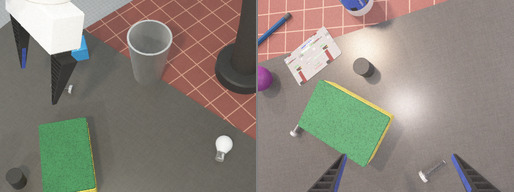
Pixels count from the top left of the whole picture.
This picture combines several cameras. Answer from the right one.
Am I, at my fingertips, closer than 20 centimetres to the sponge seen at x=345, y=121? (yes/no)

Yes

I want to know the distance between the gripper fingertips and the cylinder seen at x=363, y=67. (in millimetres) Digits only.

124

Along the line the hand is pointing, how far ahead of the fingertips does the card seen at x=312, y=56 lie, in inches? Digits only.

6.2

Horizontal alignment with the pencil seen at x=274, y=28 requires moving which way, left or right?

left

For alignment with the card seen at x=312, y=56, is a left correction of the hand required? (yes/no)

Yes

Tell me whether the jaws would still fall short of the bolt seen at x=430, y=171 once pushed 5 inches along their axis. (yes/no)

No

